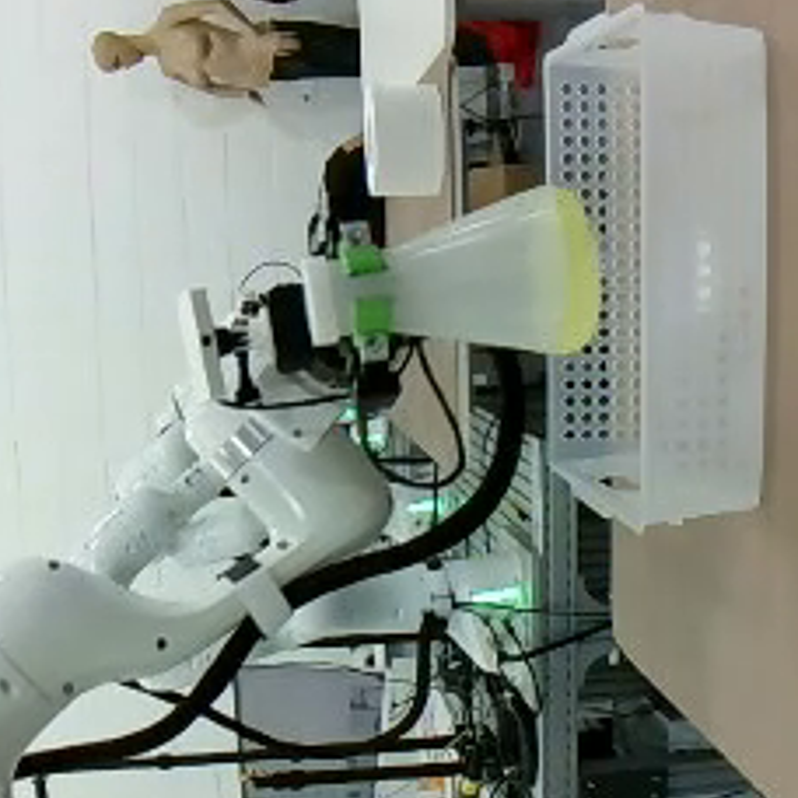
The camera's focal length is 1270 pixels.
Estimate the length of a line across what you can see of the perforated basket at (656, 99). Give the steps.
Actual span ≈ 27.2 cm
Edges: (656, 15), (656, 523)
Apparent span = 523 − 15 = 508 px
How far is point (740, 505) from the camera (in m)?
0.688
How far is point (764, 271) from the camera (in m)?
0.657
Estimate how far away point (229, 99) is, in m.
4.110
